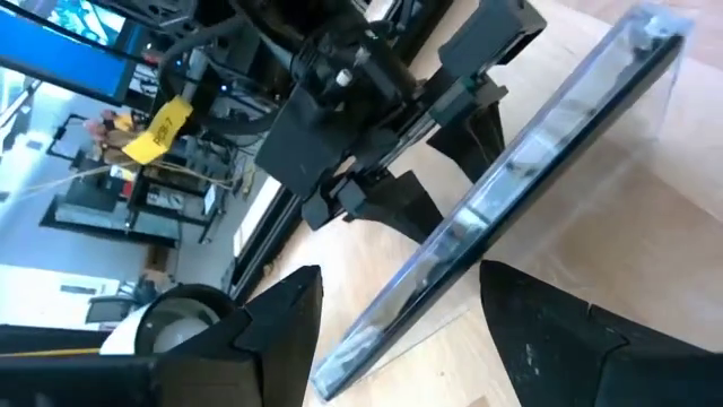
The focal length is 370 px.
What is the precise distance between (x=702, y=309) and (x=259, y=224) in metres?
0.501

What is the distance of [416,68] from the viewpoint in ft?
1.236

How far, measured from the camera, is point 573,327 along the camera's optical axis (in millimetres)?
66

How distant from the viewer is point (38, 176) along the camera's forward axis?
3927mm

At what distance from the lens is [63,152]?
376.6 cm

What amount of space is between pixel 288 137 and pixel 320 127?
0.017m

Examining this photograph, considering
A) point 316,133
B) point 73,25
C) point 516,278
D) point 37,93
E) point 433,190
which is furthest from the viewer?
point 37,93

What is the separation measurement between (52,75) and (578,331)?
3.309 ft

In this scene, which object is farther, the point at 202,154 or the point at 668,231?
the point at 202,154

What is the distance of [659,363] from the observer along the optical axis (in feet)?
0.163

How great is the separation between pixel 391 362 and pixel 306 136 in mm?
205

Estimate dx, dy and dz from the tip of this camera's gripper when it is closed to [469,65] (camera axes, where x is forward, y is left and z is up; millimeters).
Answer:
(51, -36, 82)

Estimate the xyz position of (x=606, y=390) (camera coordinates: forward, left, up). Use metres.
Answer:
(0.059, -0.039, -0.030)

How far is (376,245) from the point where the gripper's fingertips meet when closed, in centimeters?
23.5

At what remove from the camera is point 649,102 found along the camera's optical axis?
19.3 cm

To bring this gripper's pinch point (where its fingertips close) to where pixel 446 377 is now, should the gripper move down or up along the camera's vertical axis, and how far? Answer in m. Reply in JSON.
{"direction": "down", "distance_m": 0.096}

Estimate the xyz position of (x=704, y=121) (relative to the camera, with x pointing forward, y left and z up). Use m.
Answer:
(0.172, -0.161, 0.041)

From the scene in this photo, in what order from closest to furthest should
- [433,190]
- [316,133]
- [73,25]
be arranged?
1. [316,133]
2. [433,190]
3. [73,25]

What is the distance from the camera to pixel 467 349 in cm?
24.0

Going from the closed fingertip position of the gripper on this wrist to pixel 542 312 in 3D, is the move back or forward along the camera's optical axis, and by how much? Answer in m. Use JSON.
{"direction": "back", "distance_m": 0.035}

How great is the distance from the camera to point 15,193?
388.7 cm

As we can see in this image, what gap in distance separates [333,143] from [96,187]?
4598mm

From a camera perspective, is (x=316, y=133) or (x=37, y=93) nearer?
(x=316, y=133)

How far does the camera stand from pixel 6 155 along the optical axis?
378.0 cm

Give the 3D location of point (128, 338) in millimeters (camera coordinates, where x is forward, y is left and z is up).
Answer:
(347, 227, -126)

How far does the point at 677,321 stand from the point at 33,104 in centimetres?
515.6

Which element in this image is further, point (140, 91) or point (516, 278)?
point (140, 91)
